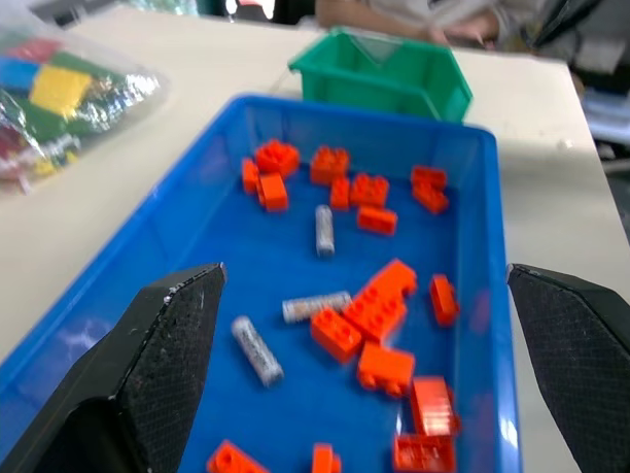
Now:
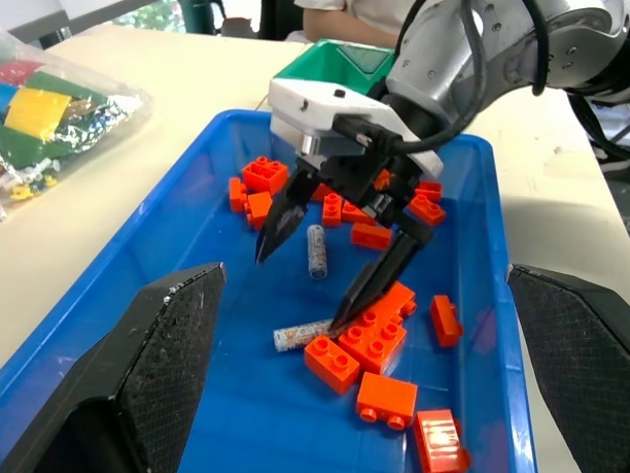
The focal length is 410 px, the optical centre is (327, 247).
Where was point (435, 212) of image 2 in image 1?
[439, 200]
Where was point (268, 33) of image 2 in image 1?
[280, 18]
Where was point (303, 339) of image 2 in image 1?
[310, 312]
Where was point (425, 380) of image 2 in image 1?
[422, 352]
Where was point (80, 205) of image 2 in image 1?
[99, 181]
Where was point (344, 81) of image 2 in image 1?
[355, 70]
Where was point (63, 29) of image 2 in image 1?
[77, 7]
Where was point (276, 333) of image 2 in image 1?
[285, 306]
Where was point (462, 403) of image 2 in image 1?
[456, 374]
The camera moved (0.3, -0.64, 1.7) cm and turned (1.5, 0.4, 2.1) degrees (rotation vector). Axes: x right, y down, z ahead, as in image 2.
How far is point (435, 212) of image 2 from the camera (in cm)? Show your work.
Same point in image 1: (439, 200)
Lens distortion: small
Without the rotation = (439, 200) rotated by (-1.5, -0.4, -2.1) degrees = (434, 207)
Shift in y = 207 - 212 = -5 px, too small to triangulate
Estimated depth ≈ 33.4 cm
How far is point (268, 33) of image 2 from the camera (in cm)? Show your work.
Same point in image 1: (280, 18)
Lens distortion: small
Without the rotation = (280, 18) rotated by (-1.5, -0.4, -2.1) degrees = (270, 34)
Shift in x = 270 - 268 = 2 px, too small to triangulate
Estimated depth ≈ 99.3 cm
